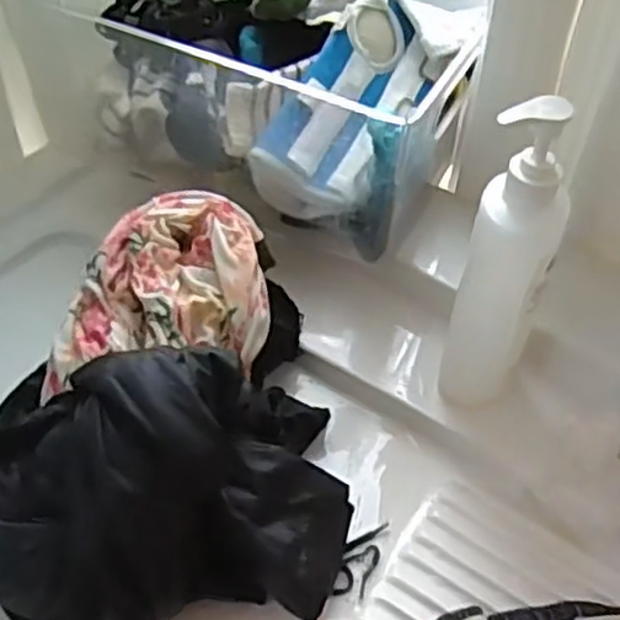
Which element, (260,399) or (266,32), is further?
(266,32)

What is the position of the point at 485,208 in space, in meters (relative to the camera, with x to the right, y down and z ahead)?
(0.106, -0.061, 0.492)

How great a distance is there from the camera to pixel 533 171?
46.5 cm

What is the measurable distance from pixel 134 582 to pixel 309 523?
0.12 meters

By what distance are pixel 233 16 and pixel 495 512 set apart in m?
0.47

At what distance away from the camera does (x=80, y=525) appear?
0.44 m

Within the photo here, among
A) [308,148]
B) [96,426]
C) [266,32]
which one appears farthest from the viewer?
[266,32]

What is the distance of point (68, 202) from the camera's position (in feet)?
2.44

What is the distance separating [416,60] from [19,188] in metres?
0.39

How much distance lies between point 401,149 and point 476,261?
9.4cm

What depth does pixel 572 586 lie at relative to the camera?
527 millimetres

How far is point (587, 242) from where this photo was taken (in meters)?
0.64

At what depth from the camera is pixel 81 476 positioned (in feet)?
1.45

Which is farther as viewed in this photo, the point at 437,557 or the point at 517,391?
the point at 517,391

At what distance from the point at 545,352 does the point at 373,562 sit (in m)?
0.20

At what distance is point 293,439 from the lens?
57.6 cm

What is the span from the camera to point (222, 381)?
484 millimetres

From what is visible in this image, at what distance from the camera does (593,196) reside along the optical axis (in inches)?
24.59

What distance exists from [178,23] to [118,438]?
14.62 inches

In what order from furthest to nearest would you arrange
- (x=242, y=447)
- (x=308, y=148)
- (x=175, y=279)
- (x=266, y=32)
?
(x=266, y=32) → (x=308, y=148) → (x=175, y=279) → (x=242, y=447)

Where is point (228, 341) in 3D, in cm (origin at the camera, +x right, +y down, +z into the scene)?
(-5.3, 2.1, 55.7)

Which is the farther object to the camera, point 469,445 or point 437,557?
point 469,445

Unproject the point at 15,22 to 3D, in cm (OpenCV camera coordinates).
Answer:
(-22.4, -22.1, 66.5)
